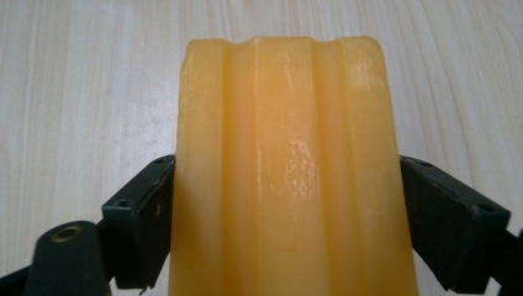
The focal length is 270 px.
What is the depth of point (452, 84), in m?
0.183
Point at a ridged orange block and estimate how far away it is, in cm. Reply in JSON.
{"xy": [291, 226], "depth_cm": 7.2}
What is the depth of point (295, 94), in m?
0.082
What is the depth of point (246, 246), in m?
0.072
